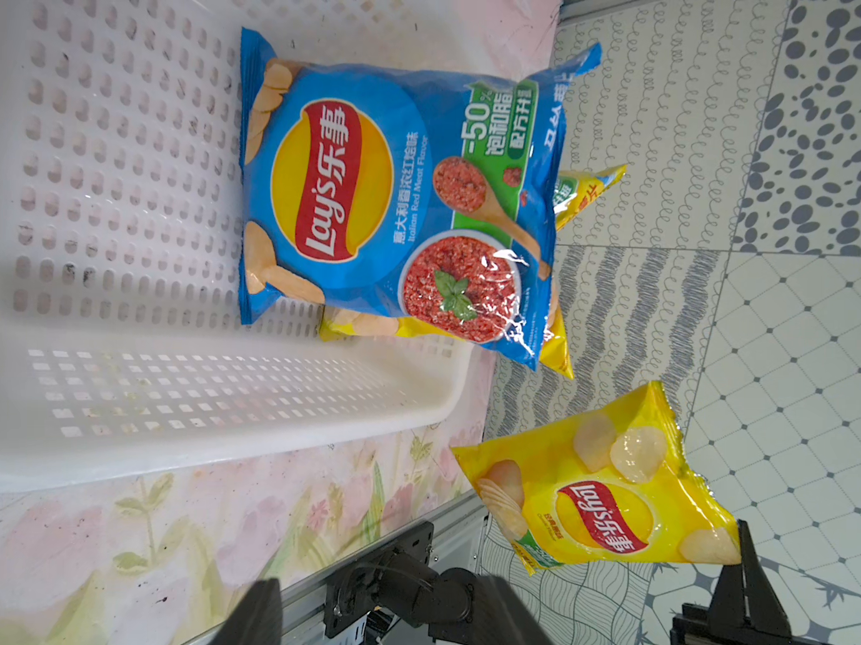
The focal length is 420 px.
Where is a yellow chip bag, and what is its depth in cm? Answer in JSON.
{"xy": [588, 487], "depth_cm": 33.2}
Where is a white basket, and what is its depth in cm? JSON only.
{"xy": [39, 175], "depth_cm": 21.0}
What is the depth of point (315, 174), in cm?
24.3
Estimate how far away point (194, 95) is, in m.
0.260
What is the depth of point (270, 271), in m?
0.265
